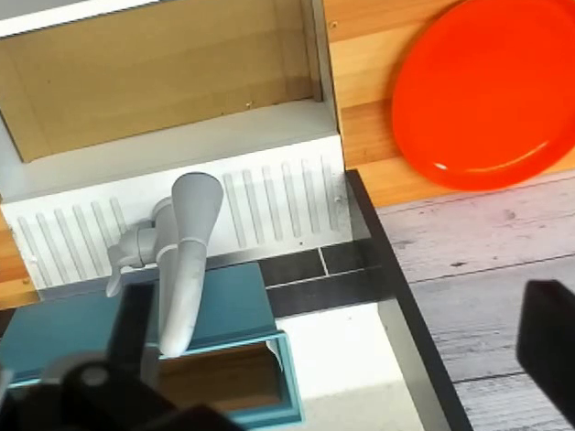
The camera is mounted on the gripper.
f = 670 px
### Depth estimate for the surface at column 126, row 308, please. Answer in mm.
Looks like 134 mm.

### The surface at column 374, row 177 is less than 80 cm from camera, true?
Yes

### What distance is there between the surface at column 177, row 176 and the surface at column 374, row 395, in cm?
30.3 cm

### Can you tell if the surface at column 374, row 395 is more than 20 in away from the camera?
Yes

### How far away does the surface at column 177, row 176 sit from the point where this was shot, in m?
It's roughly 0.650 m from the lens.

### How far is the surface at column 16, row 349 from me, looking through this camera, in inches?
I'd say 24.9 in.

